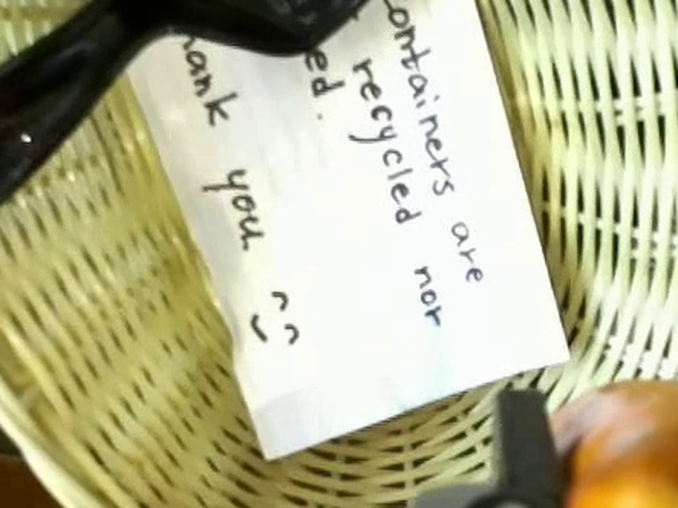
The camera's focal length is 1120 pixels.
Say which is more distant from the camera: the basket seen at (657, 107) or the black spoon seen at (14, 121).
the basket
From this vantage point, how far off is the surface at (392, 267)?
around 0.272m
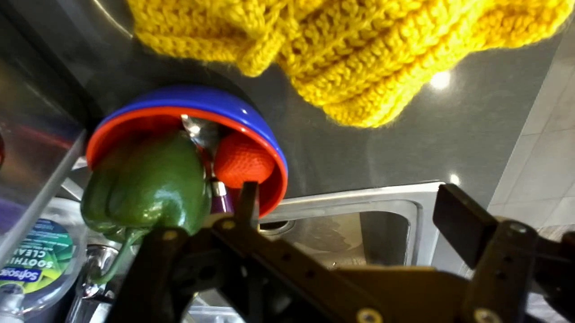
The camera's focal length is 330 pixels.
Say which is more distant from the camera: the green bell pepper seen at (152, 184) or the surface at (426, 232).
the surface at (426, 232)
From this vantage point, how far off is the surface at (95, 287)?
around 0.418m
